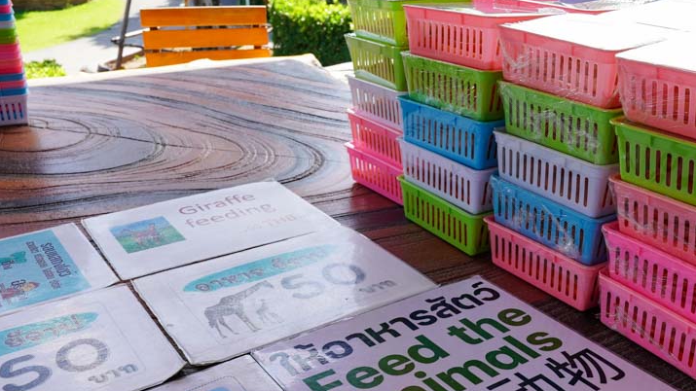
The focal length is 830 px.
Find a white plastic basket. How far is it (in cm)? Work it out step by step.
Pixel: (556, 174)
Endpoints: (497, 148), (614, 203)
Apparent size = √((614 - 497)² + (203 - 148)²) = 129 px
Actual size ≈ 13.3 cm
Depth = focal length × actual size / apparent size = 830 × 13.3 / 129 = 85.6 cm
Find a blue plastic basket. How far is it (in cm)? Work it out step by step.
Pixel: (550, 223)
Endpoints: (492, 194), (606, 252)
Apparent size = √((606 - 492)² + (252 - 194)²) = 128 px
Actual size ≈ 13.7 cm
Depth = focal length × actual size / apparent size = 830 × 13.7 / 128 = 88.8 cm
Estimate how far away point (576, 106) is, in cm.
79.5
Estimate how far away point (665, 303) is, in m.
0.772
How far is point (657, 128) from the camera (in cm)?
73.1
